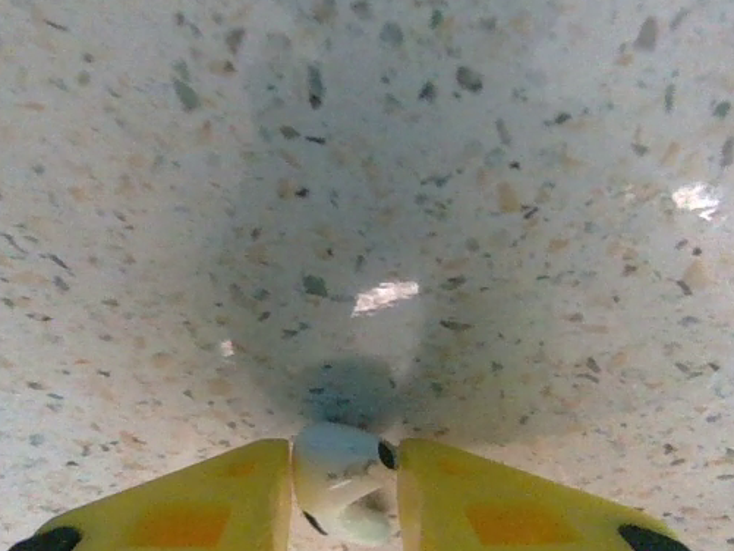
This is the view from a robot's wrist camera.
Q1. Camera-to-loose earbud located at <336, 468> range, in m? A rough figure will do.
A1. Maybe 0.09 m.

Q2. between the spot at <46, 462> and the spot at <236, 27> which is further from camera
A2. The spot at <46, 462> lies farther out.

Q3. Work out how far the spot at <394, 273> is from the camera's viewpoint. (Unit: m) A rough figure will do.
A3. The spot at <394, 273> sits about 0.08 m away.

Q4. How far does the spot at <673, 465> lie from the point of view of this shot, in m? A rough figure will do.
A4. That's 0.10 m.

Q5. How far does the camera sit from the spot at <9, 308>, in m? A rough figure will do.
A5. Its depth is about 0.09 m.

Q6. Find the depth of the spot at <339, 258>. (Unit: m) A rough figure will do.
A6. Looks like 0.08 m.

